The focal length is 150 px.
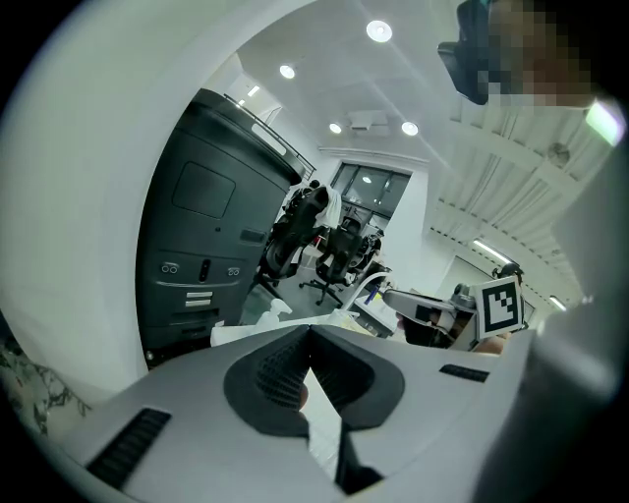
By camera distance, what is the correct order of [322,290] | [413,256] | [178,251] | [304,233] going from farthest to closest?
1. [413,256]
2. [322,290]
3. [304,233]
4. [178,251]

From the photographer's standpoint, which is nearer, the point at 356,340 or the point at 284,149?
the point at 356,340

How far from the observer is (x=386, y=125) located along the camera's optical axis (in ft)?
12.271

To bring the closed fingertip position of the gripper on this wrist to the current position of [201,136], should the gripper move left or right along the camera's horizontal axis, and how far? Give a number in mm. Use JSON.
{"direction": "left", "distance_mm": 280}

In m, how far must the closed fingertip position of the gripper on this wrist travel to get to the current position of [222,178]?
0.441

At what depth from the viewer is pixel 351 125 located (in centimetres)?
426.5

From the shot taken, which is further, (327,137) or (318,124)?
(327,137)

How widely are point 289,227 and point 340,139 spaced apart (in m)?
6.699

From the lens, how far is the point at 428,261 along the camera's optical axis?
3854 millimetres

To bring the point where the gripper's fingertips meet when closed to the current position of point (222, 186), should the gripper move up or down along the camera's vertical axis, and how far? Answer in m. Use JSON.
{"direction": "up", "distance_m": 0.242}

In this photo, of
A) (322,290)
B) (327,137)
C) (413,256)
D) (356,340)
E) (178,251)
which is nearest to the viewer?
(356,340)

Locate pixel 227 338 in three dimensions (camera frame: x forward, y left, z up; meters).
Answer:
(0.318, 0.219, -0.220)

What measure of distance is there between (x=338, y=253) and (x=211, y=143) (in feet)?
5.420

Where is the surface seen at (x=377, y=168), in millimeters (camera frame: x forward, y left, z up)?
(5365, -2667, 3482)

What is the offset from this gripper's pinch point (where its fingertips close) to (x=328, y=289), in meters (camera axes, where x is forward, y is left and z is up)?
(2.047, -0.223, -0.492)

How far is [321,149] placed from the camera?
6355 mm

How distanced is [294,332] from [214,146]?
0.454 m

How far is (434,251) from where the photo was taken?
3.781 metres

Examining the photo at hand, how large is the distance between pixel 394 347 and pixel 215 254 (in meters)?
0.529

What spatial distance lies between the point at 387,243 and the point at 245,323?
4.735 m

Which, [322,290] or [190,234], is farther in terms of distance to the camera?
[322,290]

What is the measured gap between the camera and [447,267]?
356.9 centimetres

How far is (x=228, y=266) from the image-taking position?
50.7cm

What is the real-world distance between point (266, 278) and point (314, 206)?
93.1 cm

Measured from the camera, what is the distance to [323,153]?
6.586 meters

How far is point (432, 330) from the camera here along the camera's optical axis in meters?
0.159

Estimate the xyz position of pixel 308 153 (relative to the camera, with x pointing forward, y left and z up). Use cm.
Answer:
(614.0, 23.4, 459.9)
